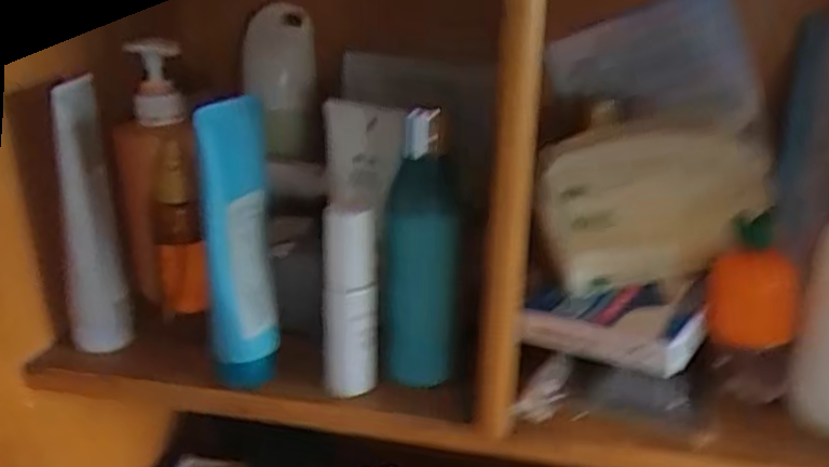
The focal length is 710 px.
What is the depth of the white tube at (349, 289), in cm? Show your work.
Opposite edges: (350, 206), (349, 397)
Physical size ≈ 11.3 cm
Apparent size = √((350 - 349)² + (397 - 206)²) = 191 px
Depth = focal length · physical size / apparent size = 710 · 11.3 / 191 = 42.0 cm
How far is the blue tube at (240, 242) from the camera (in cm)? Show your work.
Opposite edges: (226, 98), (249, 388)
Physical size ≈ 17.3 cm
Apparent size = √((249 - 226)² + (388 - 98)²) = 291 px
Depth = focal length · physical size / apparent size = 710 · 17.3 / 291 = 42.2 cm
